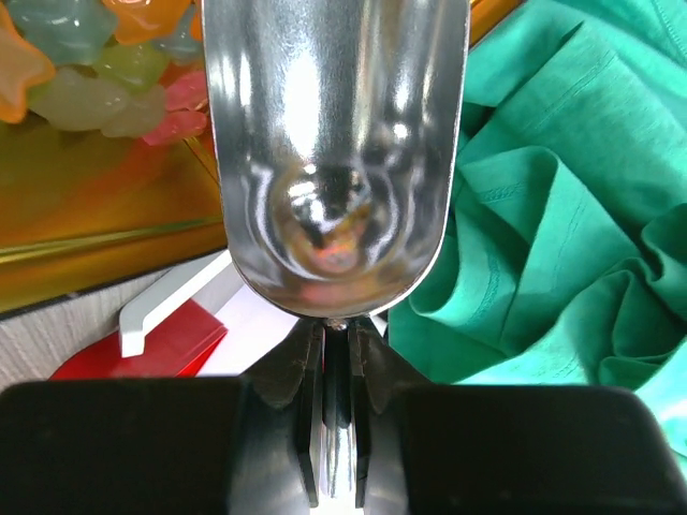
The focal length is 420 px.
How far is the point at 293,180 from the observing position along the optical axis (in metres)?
0.091

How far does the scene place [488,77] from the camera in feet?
0.691

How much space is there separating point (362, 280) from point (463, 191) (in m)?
0.129

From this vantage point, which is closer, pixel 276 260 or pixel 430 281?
pixel 276 260

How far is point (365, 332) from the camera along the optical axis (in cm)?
10.3

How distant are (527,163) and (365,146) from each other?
0.130 meters

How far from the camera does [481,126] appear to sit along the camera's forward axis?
0.773 ft

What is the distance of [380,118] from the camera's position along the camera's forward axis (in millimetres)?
85

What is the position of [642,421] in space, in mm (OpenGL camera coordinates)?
(23, -13, -32)

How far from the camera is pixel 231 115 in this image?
0.276ft

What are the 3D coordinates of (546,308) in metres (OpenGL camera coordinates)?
(0.090, -0.023, -0.187)

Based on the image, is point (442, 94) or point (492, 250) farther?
point (492, 250)

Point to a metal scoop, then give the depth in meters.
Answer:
(334, 141), 0.087 meters

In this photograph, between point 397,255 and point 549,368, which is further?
point 549,368

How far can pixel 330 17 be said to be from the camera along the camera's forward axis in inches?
2.91

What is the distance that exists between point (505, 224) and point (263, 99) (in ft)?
0.500

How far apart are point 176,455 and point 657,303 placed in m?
0.215

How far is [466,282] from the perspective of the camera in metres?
0.176
